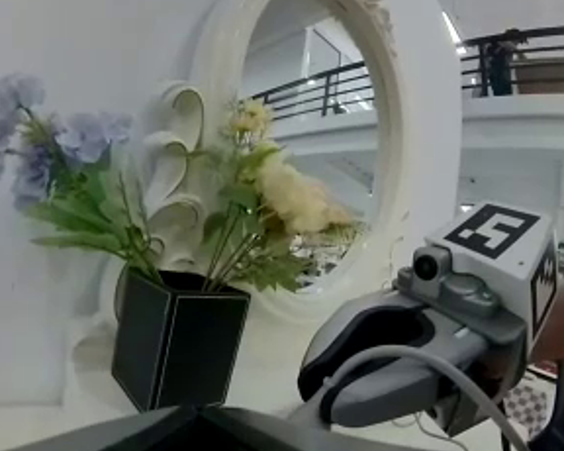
Input: 530 millimetres: is the spot at [42, 302] farther than that from the camera?
Output: no
Input: How do the spot at [232, 267] and the spot at [437, 373] compare, which is closer to the camera?
Output: the spot at [437, 373]
Input: Of the spot at [228, 357] and the spot at [453, 350], which sits deeper in the scene?
Output: the spot at [228, 357]
Input: the depth at the spot at [275, 175]?
Output: 305 millimetres
Input: So how far away from us is the spot at [235, 383] in this picture?
Output: 357 millimetres
